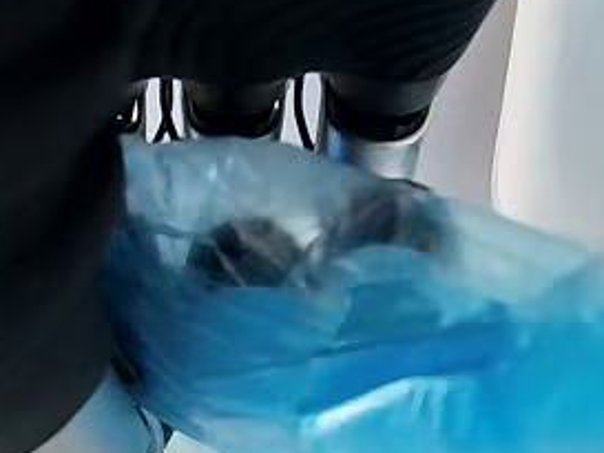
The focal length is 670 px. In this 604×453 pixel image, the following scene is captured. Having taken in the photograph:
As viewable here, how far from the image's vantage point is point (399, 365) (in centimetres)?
10.0

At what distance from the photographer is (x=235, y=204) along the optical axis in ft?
0.344

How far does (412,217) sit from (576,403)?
0.121ft

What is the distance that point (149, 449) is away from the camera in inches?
3.92

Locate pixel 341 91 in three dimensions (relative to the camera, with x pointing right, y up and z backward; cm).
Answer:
(0.5, 1.9, -10.2)

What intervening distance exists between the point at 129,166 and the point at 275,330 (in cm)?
3.4

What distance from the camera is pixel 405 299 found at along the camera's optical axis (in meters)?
0.107

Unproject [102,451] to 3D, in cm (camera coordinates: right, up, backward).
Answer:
(-2.7, -3.1, -8.6)

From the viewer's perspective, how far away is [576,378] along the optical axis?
4.29 inches

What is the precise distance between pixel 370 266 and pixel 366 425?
0.086 feet

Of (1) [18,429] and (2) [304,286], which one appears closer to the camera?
(1) [18,429]

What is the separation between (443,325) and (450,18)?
0.046 metres

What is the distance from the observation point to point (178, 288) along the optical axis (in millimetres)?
93

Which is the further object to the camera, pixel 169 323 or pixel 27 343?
pixel 169 323

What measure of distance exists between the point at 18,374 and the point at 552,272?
0.285 feet

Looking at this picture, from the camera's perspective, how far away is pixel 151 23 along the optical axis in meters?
0.066

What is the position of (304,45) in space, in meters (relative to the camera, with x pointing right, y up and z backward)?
(0.000, 0.021, -0.082)

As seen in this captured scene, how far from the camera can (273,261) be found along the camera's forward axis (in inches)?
3.98

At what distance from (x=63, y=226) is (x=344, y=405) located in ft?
0.167

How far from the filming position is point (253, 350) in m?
0.096
